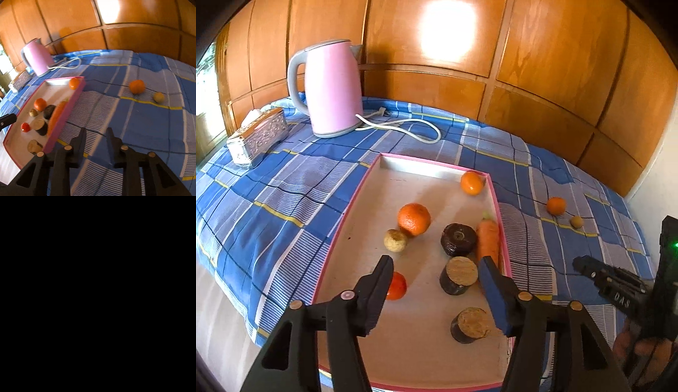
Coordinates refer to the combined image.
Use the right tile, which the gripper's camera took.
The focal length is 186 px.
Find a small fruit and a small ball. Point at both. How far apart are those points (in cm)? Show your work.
Small fruit: pixel (577, 222), depth ≈ 29.4 cm
Small ball: pixel (395, 240), depth ≈ 19.2 cm
Difference across the image ≈ 32.8 cm
Depth difference = 29.4 - 19.2 = 10.2 cm
Distance = sqrt(difference across the image^2 + depth difference^2) = sqrt(32.8^2 + 10.2^2) = 34.3 cm
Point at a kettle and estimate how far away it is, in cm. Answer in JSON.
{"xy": [331, 90], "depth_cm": 29.8}
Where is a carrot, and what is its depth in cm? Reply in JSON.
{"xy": [488, 241], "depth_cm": 20.9}
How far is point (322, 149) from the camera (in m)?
0.337
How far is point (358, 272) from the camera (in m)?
0.181
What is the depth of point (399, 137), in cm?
39.5
